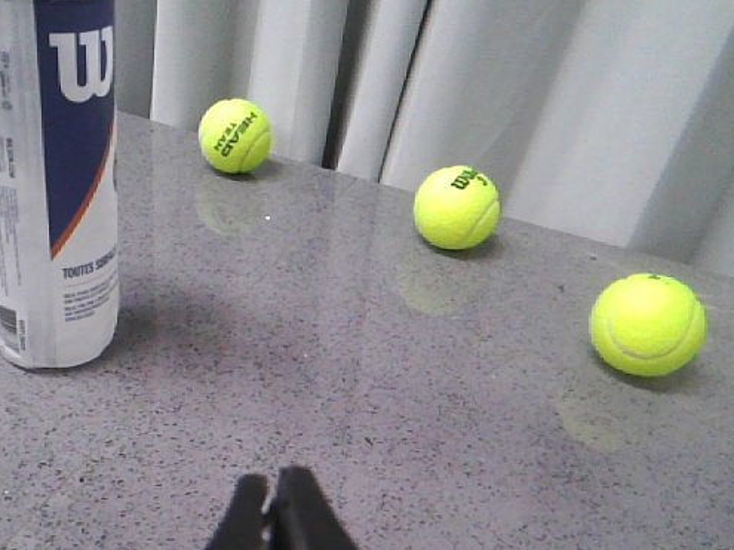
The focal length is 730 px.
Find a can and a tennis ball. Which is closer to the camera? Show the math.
Can: pixel (30, 51), depth ~ 30.3 cm
Tennis ball: pixel (650, 320), depth ~ 44.4 cm
Comparison: 30.3 < 44.4
Closer to the camera: can
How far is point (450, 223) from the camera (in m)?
0.565
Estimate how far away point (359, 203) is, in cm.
65.2
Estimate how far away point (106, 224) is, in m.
0.373
